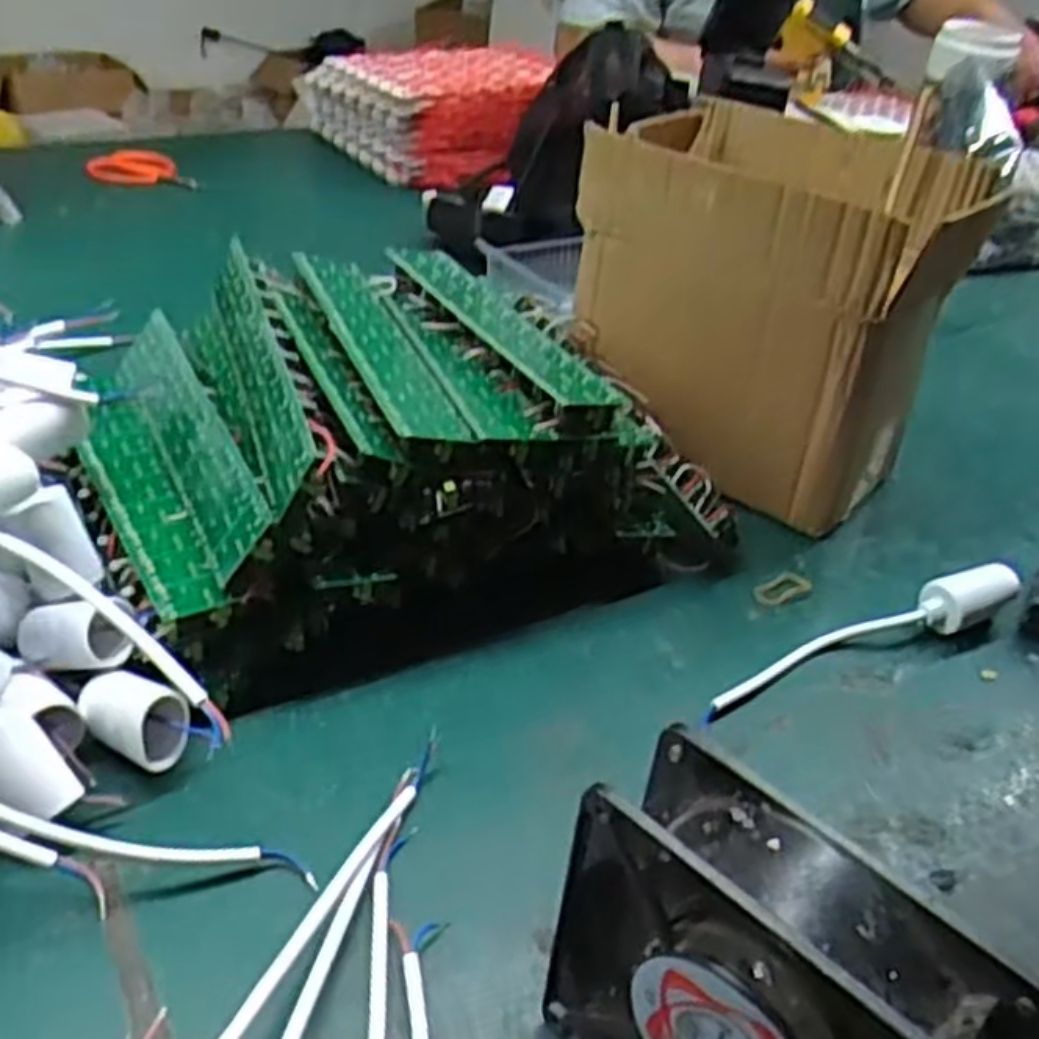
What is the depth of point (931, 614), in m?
0.489
